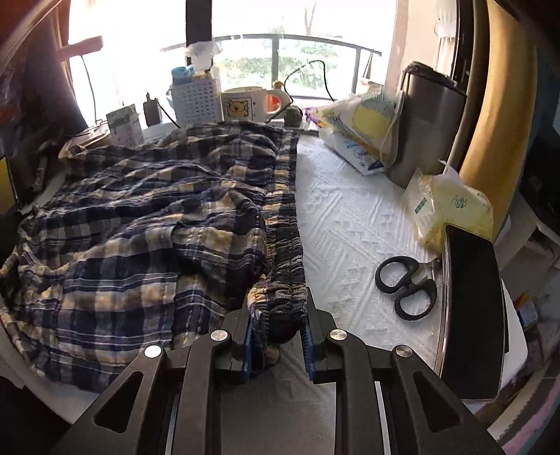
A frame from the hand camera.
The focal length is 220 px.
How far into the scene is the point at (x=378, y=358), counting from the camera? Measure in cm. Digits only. 6.5
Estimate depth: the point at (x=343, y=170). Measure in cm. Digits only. 26.3
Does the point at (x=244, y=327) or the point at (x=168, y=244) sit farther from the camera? point at (x=168, y=244)
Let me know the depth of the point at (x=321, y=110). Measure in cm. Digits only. 25.7
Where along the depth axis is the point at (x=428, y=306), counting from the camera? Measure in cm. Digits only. 13.3
